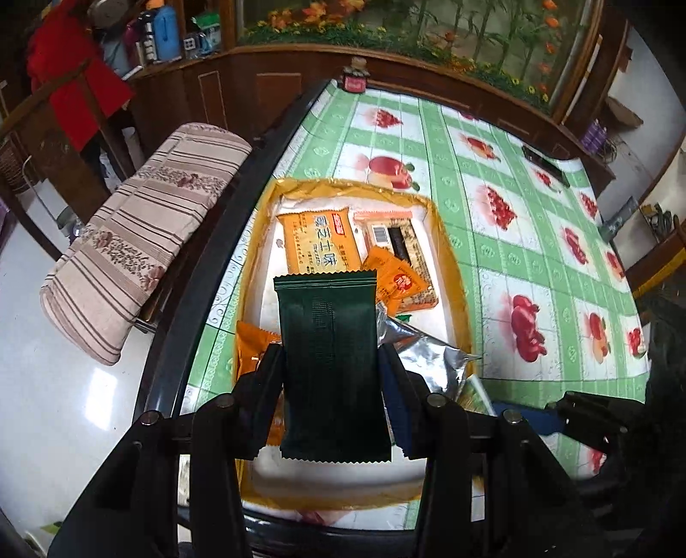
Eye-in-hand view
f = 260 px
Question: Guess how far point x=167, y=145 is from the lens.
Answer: 0.639 m

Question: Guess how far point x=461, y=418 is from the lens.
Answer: 0.065 m

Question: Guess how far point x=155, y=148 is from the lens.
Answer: 1.210 m

